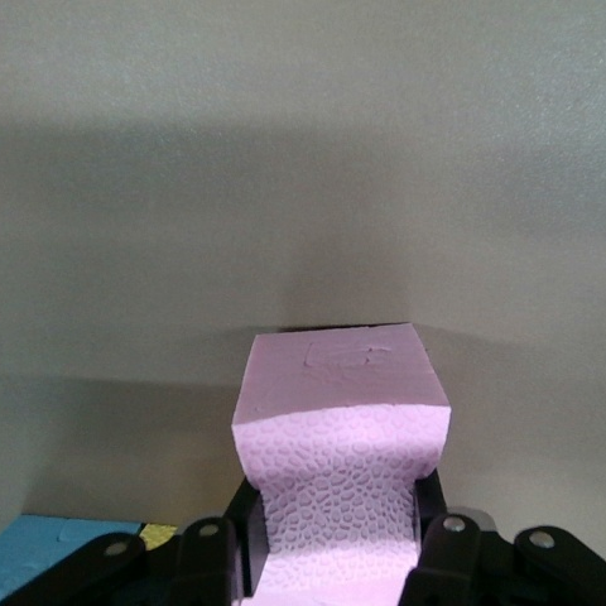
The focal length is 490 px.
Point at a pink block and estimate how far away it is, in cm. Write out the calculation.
Location: (342, 413)
Endpoints: (246, 475), (437, 461)
Size in pixels = sqrt((437 - 246)^2 + (475 - 461)^2) = 192 px
Actual size: about 5.3 cm
Depth = focal length * actual size / size in pixels = 490 * 5.3 / 192 = 13.5 cm
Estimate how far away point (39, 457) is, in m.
0.22
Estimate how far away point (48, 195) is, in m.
0.18
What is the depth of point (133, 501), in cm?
22.8
